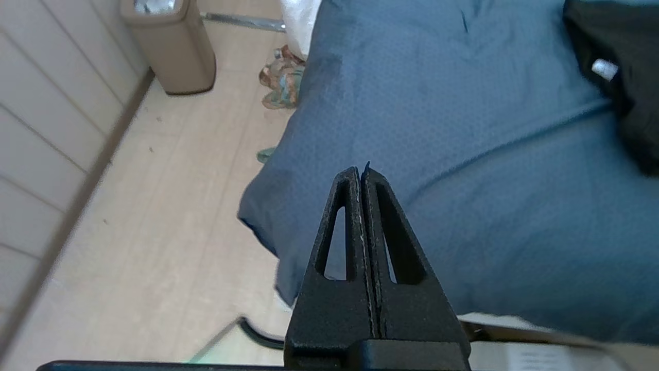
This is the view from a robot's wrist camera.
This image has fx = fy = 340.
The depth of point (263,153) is 43.2 inches.
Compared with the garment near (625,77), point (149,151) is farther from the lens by 29.8 inches.
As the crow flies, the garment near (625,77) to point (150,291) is 39.8 inches.
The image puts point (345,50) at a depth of 14.7 inches.
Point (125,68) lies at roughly 42.7 inches from the camera.
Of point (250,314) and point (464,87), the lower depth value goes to point (464,87).
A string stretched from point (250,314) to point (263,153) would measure 19.7 inches.
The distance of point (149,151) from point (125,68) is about 10.9 inches.
